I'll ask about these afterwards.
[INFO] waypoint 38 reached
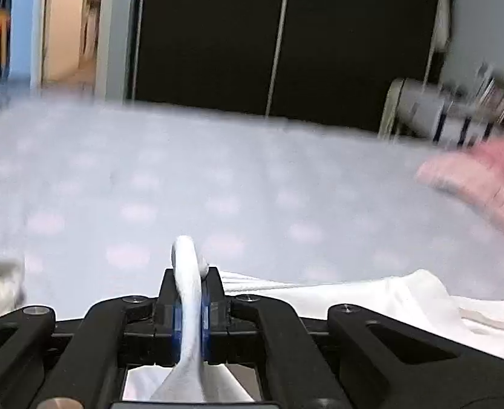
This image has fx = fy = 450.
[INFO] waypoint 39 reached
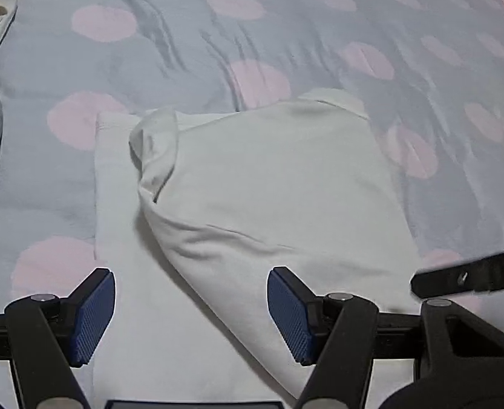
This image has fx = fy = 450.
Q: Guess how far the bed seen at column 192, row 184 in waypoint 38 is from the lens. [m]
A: The camera is 1.03 metres from the bed seen at column 192, row 184 in waypoint 38.
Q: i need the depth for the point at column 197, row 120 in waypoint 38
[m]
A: Roughly 1.47 metres.
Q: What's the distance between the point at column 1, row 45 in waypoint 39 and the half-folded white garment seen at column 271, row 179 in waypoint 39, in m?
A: About 0.30 metres apart.
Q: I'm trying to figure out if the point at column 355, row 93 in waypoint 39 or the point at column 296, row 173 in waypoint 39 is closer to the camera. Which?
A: I'd say the point at column 296, row 173 in waypoint 39.
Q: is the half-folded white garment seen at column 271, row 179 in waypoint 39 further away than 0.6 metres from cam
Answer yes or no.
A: No.
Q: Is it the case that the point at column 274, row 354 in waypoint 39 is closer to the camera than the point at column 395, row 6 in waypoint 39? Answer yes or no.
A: Yes.
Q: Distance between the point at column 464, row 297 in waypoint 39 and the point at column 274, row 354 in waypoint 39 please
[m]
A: roughly 0.19 metres
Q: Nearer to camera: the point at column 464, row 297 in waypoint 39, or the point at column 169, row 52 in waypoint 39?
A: That's the point at column 464, row 297 in waypoint 39.
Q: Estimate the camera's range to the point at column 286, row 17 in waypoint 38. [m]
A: The camera is 2.13 metres from the point at column 286, row 17 in waypoint 38.
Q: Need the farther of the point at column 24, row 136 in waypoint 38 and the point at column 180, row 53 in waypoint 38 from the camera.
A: The point at column 180, row 53 in waypoint 38 is farther.
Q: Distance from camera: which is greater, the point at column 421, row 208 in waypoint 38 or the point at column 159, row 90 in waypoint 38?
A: Looks like the point at column 159, row 90 in waypoint 38.
